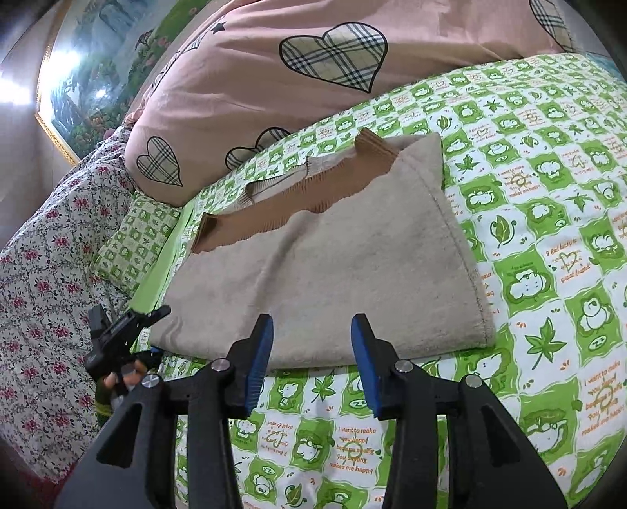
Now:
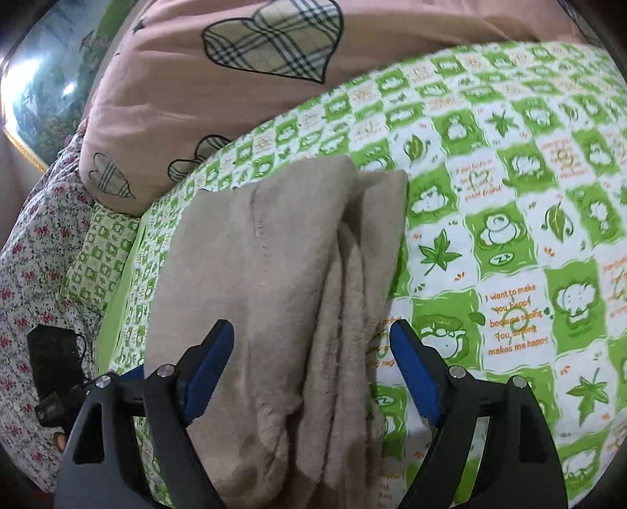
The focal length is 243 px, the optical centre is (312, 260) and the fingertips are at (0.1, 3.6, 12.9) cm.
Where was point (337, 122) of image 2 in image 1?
[385, 117]
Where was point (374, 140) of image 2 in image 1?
[417, 120]
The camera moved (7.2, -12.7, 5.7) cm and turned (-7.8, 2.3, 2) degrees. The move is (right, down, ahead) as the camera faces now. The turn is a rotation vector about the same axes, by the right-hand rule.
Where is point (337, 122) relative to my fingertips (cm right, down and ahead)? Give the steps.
In image 1: (385, 117)
Lens distortion: too large to triangulate
Depth by eye ~ 25.5 cm
Right of the camera ~ 3.0 cm
Down from the camera ~ -16.4 cm
From the fingertips = (right, down, depth) - fingertips = (3.0, -16.4, 25.5) - (0.1, 3.6, 12.9) = (2.9, -20.0, 12.6) cm
Between the fingers? no
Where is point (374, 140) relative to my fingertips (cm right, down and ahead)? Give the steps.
In image 1: (417, 120)
Lens distortion: too large to triangulate
Depth by eye ~ 19.1 cm
Right of the camera ~ 5.5 cm
Down from the camera ~ -10.5 cm
From the fingertips = (right, down, depth) - fingertips = (5.5, -10.5, 19.1) - (0.1, 3.6, 12.9) = (5.4, -14.1, 6.2) cm
Between the fingers? no
